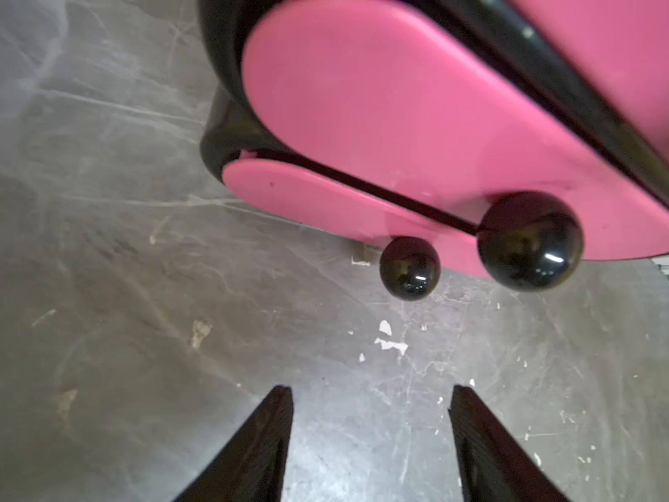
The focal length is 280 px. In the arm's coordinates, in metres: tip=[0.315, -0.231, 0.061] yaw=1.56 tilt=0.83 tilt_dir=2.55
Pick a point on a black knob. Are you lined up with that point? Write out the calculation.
Black knob: pixel (528, 234)
Spot straight below the gripper: (310, 369)
Error right in the image ≈ 0.024 m
Error up in the image ≈ 0.048 m
Image right, in the arm's axes = (cos(yaw), sin(yaw)) = (cos(1.56), sin(1.56)) = (0.011, 1.000)
Image up, in the arm's axes = (-sin(yaw), cos(yaw)) = (-1.000, 0.011)
Move = error right × image right + error up × image up = 0.024 × (0.011, 1.000) + 0.048 × (-1.000, 0.011) = (-0.048, 0.025) m
New position = tip + move = (0.315, -0.231) + (-0.048, 0.025) = (0.267, -0.206) m
Distance to move = √((-0.048)² + 0.025²) = 0.054 m
Lined up (within 0.02 m)? 0.054 ≥ 0.02, so no
